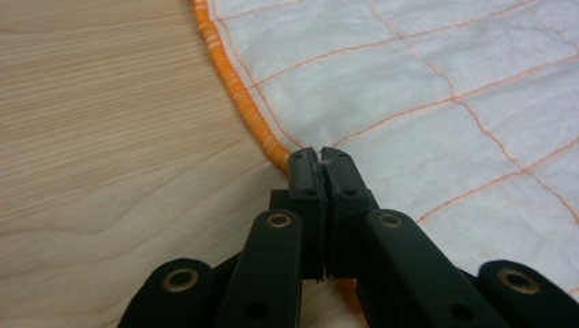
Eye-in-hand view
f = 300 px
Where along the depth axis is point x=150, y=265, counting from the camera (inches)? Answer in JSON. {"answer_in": 3.8}
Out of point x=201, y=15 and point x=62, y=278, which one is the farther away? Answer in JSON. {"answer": "point x=201, y=15"}
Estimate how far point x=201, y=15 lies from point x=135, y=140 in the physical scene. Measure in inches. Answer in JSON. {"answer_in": 2.9}
